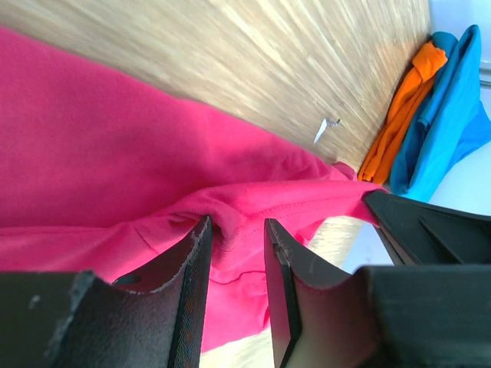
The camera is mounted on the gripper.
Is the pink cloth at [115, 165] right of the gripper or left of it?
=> left
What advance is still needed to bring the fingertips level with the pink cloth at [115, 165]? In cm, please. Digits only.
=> 0.8
